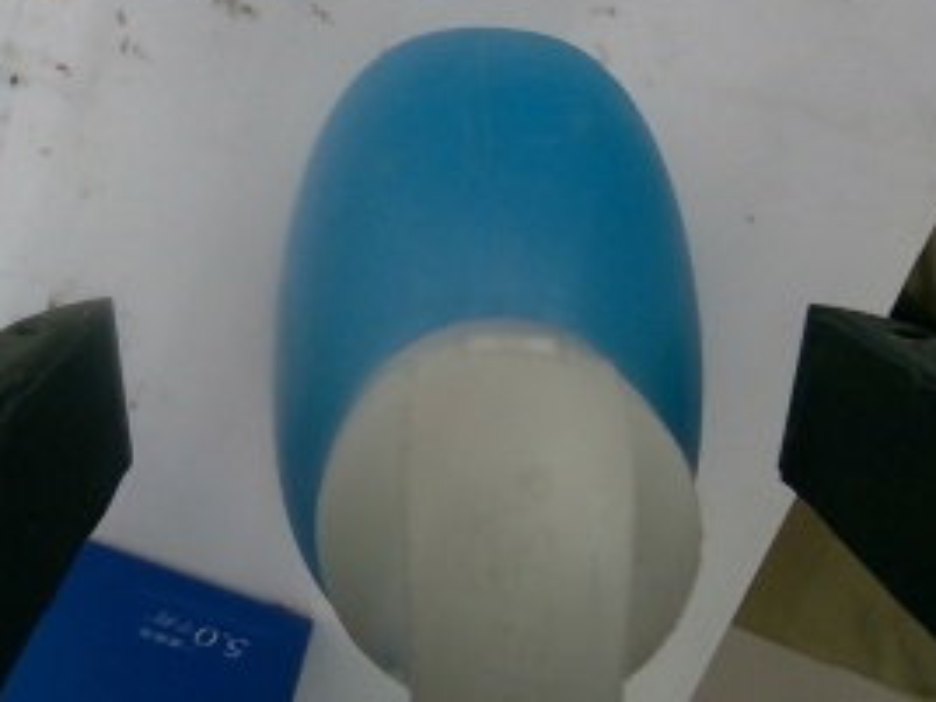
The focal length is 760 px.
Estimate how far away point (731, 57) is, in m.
0.234
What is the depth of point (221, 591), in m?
0.267
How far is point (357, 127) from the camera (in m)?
0.096
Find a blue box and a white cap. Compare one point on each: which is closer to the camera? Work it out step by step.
Blue box: at (148, 637), depth ≈ 23.6 cm
White cap: at (508, 515), depth ≈ 5.6 cm
Comparison: 5.6 < 23.6
Closer: white cap
